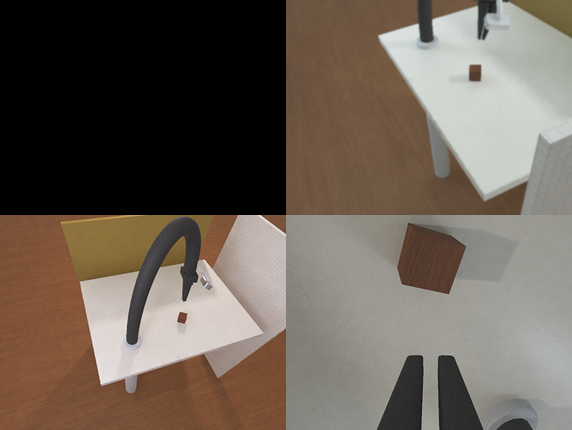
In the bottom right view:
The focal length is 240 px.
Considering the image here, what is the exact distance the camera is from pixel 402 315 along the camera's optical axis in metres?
0.244

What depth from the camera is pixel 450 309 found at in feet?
0.826

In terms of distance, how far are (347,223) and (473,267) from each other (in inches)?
4.66

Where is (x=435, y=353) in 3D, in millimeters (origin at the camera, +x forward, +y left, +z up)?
(278, -8, -35)

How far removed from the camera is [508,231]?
0.727 feet

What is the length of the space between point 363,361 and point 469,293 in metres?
0.134

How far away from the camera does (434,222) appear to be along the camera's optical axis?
0.670 ft

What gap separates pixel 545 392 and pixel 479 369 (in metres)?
0.132

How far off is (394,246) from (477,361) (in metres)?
0.171

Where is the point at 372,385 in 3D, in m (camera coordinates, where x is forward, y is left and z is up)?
(0.284, 0.066, -0.074)

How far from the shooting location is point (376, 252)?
0.682 ft

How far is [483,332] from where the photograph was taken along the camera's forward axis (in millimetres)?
277

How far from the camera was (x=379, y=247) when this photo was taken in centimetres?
20.6

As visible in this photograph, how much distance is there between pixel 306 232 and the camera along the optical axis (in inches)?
7.45

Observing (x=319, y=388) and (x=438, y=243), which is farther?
(x=319, y=388)

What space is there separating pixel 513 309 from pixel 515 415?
16.3 cm

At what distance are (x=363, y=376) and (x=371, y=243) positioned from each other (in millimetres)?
148

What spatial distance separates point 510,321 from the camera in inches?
10.91

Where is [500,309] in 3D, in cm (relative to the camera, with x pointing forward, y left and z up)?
(26.5, -7.9, 1.4)
